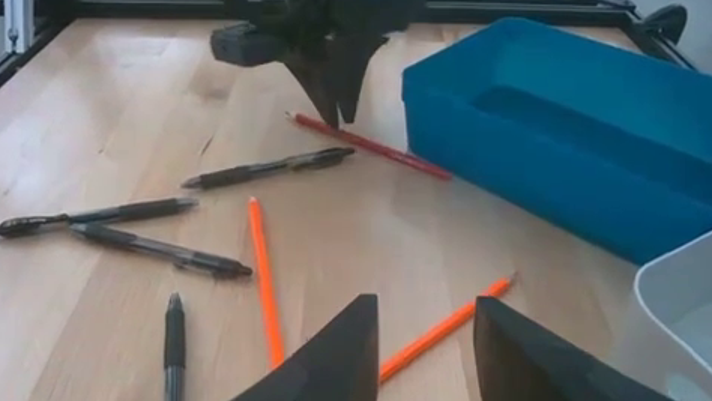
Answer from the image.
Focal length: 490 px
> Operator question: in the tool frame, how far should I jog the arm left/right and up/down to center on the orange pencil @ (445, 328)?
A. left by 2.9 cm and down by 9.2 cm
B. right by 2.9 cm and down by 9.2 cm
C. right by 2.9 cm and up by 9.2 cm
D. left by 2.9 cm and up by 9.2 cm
B
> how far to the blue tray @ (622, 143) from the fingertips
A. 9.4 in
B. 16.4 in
B
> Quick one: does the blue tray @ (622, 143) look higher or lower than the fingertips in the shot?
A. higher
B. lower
A
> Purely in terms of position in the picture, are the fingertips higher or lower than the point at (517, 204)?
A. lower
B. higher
A
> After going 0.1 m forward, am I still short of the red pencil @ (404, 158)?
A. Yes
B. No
A
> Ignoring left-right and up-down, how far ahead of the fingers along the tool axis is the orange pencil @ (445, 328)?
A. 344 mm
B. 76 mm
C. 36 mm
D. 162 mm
D
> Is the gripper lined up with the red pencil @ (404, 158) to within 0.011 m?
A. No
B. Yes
A
